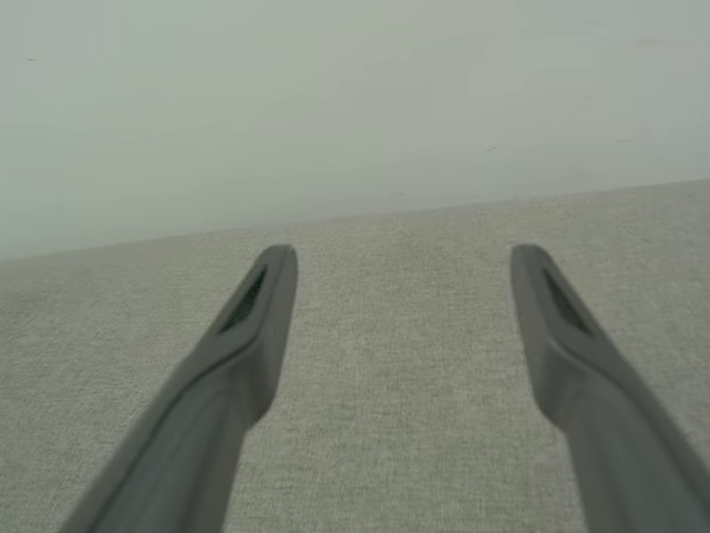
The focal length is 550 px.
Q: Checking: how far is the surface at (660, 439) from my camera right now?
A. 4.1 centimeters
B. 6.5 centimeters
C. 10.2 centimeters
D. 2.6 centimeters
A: B
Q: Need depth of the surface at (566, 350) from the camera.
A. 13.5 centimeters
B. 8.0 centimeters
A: B
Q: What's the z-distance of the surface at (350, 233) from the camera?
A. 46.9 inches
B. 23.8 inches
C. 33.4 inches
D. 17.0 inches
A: D
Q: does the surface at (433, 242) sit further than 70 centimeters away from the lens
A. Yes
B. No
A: B
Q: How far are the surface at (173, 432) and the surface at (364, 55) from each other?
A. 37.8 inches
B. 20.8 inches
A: B
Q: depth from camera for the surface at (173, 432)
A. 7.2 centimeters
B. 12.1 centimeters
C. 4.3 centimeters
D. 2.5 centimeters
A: A
